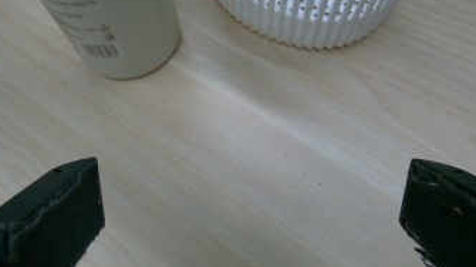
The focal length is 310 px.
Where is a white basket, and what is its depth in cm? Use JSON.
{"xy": [316, 13], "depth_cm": 19.4}
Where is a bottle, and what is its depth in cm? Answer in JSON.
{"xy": [112, 13], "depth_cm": 17.3}
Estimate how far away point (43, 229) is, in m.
0.063
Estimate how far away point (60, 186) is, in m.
0.072
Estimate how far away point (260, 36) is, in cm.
23.6
